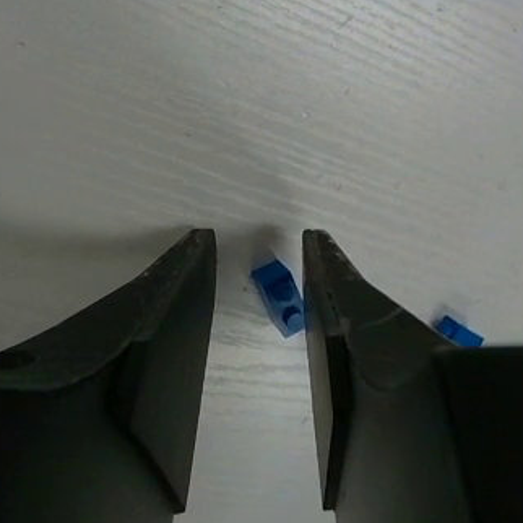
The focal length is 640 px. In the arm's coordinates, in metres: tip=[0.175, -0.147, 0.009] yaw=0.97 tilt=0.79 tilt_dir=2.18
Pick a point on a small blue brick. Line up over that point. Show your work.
Small blue brick: pixel (275, 281)
Spot straight below the gripper: (256, 233)
Gap right in the picture ≈ 0.004 m
Gap up in the picture ≈ -0.012 m
Picture right, in the arm's axes = (cos(yaw), sin(yaw)) = (cos(0.97), sin(0.97)) = (0.565, 0.825)
Picture up, in the arm's axes = (-sin(yaw), cos(yaw)) = (-0.825, 0.565)
Move = gap right × picture right + gap up × picture up = 0.004 × (0.565, 0.825) + (-0.012) × (-0.825, 0.565) = (0.012, -0.003) m
Goal = tip + move = (0.175, -0.147) + (0.012, -0.003) = (0.187, -0.150) m
Distance to move = √(0.012² + (-0.003)²) = 0.012 m
Already lined up (within 0.02 m)? 0.012 < 0.02, so yes
